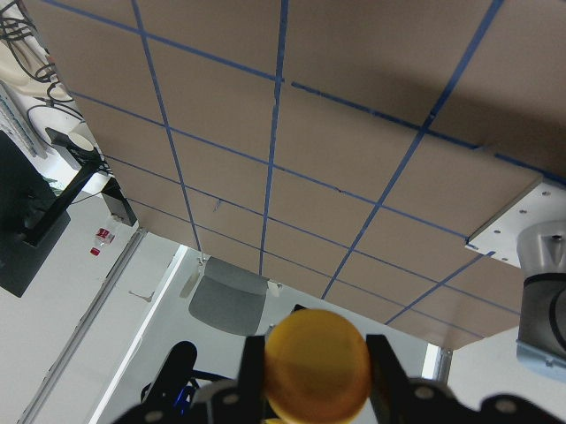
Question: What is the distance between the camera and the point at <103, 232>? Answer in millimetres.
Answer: Around 1555 mm.

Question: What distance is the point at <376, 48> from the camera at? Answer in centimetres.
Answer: Around 54.4 cm.

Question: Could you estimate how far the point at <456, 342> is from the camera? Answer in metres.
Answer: Around 1.362 m.

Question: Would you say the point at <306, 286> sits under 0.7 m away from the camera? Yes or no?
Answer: No.

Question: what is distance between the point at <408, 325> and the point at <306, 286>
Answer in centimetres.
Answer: Around 36.8 cm.

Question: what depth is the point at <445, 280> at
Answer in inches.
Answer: Around 40.5 in.

